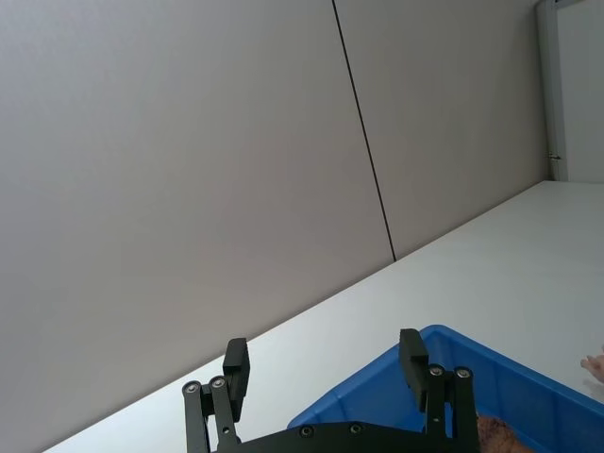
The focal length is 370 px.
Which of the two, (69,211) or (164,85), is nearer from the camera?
(69,211)

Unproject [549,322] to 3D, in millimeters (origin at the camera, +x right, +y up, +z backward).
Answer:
(280, -115, -418)

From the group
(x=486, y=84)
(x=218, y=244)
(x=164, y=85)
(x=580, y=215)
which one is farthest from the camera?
(x=486, y=84)

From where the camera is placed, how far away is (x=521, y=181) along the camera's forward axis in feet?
2.515

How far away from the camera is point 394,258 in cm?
65.8

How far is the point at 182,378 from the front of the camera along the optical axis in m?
0.501

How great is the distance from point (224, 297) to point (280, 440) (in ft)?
1.378

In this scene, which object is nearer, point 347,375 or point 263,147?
point 347,375

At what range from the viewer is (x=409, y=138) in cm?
63.0

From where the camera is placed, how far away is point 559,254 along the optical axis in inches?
21.26

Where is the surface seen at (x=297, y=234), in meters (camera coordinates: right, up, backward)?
(-0.009, -0.021, -0.562)

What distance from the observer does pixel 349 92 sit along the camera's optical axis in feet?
1.865

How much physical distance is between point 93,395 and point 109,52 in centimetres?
41.3

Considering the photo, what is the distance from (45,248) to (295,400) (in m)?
0.326

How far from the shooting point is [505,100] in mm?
703

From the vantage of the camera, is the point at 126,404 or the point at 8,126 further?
the point at 126,404

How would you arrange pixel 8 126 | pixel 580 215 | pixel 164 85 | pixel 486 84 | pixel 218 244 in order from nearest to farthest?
pixel 8 126, pixel 164 85, pixel 218 244, pixel 580 215, pixel 486 84

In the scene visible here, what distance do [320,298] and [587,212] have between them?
0.476m

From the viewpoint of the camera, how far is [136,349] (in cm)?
47.3

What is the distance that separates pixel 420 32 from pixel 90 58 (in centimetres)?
48.6

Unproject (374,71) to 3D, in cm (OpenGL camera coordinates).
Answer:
(11.1, 23.4, -58.1)

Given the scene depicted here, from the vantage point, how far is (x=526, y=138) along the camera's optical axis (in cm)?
74.6

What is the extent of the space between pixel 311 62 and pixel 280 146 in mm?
131
